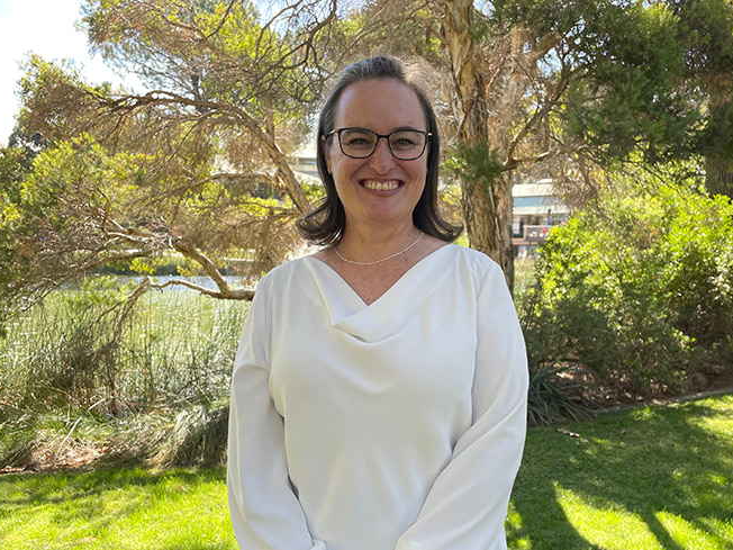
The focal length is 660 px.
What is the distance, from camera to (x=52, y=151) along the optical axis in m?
5.82

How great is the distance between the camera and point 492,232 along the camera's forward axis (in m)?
5.61

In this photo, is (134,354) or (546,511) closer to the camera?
(546,511)

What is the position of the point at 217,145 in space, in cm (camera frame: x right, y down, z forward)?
(-175, -152, 778)

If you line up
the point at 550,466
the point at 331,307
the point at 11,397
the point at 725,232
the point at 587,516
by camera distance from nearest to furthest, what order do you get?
the point at 331,307 → the point at 587,516 → the point at 550,466 → the point at 11,397 → the point at 725,232

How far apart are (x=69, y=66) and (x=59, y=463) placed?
13.0 feet

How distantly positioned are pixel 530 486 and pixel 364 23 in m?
4.90

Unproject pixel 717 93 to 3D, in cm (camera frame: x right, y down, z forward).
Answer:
(297, -153, 561)

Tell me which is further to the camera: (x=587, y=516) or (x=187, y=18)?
(x=187, y=18)

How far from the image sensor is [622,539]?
3.77m

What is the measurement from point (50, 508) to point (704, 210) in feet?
23.8

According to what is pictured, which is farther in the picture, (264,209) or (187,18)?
(264,209)

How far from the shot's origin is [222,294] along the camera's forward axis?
6750mm

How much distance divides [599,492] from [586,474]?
310 mm

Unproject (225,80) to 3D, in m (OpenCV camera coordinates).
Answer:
(-1.36, -1.87, 6.37)

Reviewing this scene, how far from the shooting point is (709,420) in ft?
19.7

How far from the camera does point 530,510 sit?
166 inches

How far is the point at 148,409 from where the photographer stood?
20.2ft

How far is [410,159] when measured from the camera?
5.19 feet

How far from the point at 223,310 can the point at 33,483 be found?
309cm

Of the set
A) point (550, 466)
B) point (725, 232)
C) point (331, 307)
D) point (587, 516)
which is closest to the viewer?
point (331, 307)

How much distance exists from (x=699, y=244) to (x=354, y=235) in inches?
272

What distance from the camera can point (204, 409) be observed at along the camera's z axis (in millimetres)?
5555
